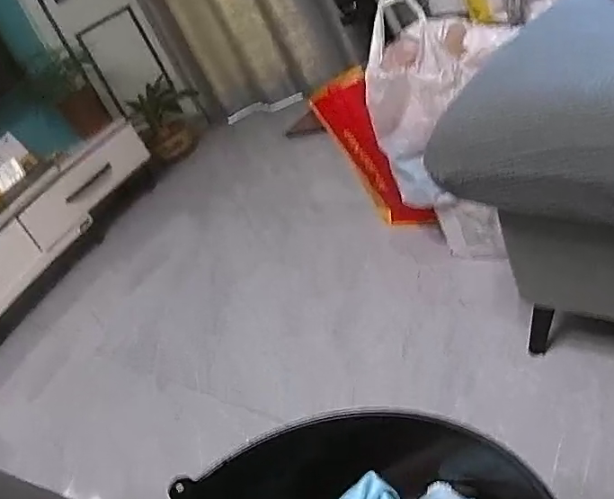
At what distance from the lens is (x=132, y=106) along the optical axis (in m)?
2.415

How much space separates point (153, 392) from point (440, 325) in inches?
24.42

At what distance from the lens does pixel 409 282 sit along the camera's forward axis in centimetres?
103.1

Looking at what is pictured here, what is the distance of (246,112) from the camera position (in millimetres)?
2648

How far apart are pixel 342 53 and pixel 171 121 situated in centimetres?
86.0

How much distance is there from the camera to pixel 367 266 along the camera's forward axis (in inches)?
44.76

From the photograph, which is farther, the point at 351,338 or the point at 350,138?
the point at 350,138

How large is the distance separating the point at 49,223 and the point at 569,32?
1833 millimetres

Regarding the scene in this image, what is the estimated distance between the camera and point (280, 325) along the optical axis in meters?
1.105

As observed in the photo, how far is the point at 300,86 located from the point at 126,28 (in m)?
0.898

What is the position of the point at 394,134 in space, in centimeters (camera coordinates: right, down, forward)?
(14.1, -19.7, 91.6)

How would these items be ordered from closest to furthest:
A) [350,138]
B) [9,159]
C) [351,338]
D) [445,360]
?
[445,360], [351,338], [350,138], [9,159]

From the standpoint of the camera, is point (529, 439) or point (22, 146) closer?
point (529, 439)

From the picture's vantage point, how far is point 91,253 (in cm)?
206.0

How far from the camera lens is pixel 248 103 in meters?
2.645

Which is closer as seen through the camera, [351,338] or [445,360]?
[445,360]

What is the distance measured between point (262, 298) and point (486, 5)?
792mm

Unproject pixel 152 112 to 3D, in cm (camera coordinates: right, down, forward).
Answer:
(-70.9, -64.8, 244.1)

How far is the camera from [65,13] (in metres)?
2.184

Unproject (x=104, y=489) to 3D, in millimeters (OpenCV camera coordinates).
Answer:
(-401, 437, 942)

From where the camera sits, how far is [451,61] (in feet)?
2.582

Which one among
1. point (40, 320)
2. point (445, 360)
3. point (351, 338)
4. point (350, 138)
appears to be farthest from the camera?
point (40, 320)

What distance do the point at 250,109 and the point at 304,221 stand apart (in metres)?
1.382
